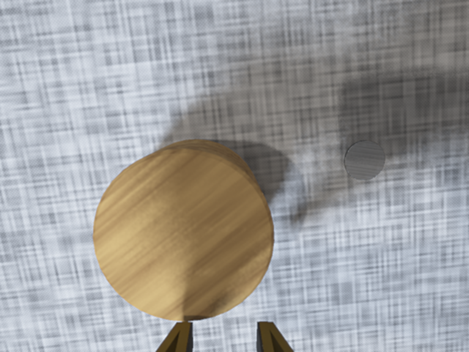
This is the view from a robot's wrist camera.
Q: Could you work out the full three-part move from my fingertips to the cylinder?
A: Left: 1.3 cm; up: 3.4 cm; forward: 0.5 cm
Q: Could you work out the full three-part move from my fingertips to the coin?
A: Right: 6.4 cm; up: 4.9 cm; forward: 5.3 cm
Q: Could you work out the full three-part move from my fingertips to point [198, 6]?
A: Left: 1.1 cm; up: 11.5 cm; forward: 5.7 cm
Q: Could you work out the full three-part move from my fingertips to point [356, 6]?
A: Right: 5.7 cm; up: 11.5 cm; forward: 5.7 cm
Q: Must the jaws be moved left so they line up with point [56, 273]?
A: Yes
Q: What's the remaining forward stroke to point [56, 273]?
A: Roughly 5.3 cm
